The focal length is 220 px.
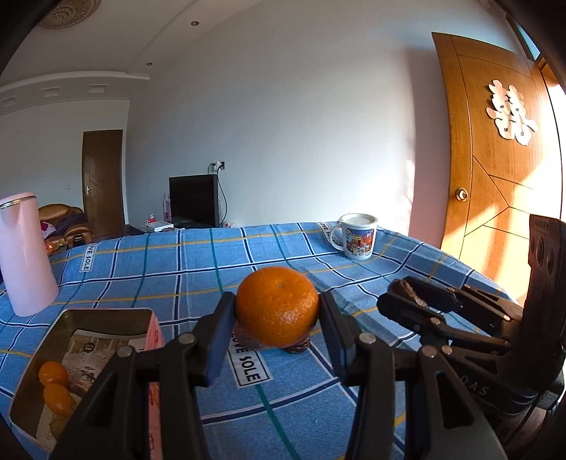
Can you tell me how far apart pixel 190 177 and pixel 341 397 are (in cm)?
192.8

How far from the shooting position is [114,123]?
282.8cm

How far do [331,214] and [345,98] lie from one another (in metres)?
0.739

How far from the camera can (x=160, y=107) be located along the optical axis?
7.193 feet

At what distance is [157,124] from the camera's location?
2301 mm

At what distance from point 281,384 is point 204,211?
1715mm

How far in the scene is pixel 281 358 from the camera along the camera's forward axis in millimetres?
215

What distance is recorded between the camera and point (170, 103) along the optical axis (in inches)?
80.47

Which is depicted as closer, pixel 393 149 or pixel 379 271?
pixel 379 271

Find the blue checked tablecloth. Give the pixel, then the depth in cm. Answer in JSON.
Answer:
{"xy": [198, 268], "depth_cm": 41.9}

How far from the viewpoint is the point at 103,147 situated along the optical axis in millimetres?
2803

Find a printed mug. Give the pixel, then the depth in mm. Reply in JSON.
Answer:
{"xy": [357, 237], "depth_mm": 481}

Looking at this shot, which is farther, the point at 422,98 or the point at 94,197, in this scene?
the point at 94,197

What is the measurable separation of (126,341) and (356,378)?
271 mm

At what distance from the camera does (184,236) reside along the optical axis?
46.8 centimetres

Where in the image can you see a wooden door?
(495, 170)

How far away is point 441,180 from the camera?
2.680 feet

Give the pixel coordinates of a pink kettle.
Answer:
(25,255)

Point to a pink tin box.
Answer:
(32,364)

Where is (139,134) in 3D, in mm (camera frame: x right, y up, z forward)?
(-2243, 1766, 2697)

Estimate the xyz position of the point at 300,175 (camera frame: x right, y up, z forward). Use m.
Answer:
(0.151, 0.435, 1.359)

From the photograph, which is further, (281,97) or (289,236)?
(281,97)
